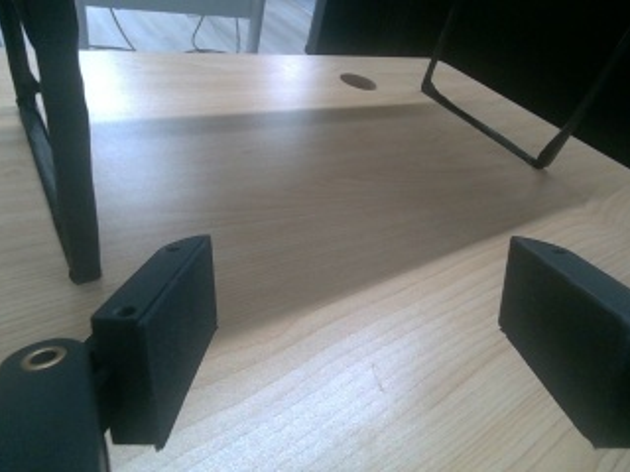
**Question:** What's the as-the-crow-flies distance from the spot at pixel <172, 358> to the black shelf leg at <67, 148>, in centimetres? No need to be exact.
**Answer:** 13 centimetres

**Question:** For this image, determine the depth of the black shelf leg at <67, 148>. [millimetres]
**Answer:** 166 millimetres

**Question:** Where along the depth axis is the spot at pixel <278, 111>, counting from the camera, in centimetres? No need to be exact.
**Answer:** 43 centimetres

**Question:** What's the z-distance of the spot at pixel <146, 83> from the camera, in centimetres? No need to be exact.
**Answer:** 41 centimetres

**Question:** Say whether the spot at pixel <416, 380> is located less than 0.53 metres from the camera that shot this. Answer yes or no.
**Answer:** yes

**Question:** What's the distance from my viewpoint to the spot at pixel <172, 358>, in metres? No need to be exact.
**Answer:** 0.07 metres

